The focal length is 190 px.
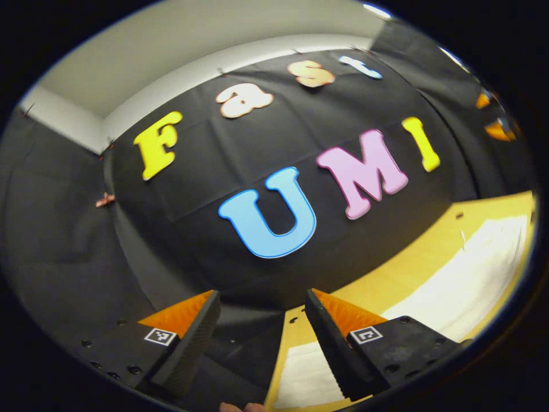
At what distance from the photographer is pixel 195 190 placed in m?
0.629

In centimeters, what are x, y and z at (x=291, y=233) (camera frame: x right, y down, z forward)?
(6.3, 11.1, 64.0)

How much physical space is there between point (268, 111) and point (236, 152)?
22.6 cm

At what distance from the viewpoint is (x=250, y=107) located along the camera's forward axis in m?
0.622

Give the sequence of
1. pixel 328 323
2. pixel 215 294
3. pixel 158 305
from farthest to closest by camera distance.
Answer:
pixel 158 305 > pixel 215 294 > pixel 328 323

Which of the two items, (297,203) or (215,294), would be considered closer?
(215,294)

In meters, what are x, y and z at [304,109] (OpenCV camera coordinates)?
(0.122, -0.423, 0.608)

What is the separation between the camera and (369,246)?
64.3 centimetres

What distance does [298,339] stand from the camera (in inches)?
20.09

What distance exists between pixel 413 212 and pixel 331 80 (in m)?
0.715

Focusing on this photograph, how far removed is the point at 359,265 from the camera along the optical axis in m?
0.667

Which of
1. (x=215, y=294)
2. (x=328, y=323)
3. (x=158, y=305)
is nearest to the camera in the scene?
(x=328, y=323)

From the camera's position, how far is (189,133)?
2.085 ft

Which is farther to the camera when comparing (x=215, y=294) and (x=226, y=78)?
(x=226, y=78)

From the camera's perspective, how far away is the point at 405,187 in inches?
23.40

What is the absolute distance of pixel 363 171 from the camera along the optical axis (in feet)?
1.966

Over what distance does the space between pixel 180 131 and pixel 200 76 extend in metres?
0.402

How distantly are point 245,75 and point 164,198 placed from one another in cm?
70.7

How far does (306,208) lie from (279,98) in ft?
1.641

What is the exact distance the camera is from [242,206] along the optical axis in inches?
24.94

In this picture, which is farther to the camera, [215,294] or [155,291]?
[155,291]

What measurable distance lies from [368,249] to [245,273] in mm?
503

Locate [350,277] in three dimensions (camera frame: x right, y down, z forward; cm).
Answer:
(33.3, 34.7, 68.7)
